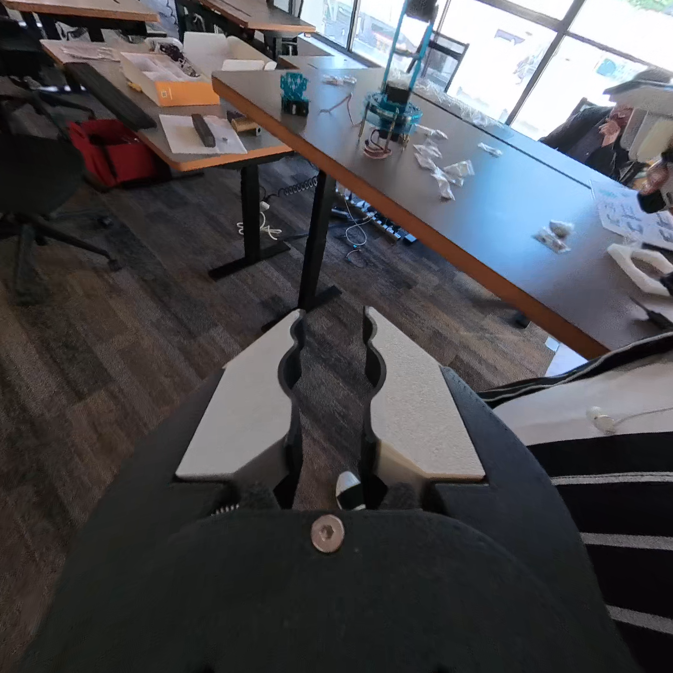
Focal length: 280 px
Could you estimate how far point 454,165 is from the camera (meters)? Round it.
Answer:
0.60
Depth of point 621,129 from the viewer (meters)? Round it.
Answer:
1.36
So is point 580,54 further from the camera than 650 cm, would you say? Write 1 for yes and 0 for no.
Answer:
0
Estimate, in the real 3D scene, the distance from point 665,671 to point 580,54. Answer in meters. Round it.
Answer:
4.24
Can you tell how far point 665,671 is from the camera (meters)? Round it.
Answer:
0.13
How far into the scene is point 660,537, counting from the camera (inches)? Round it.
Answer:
6
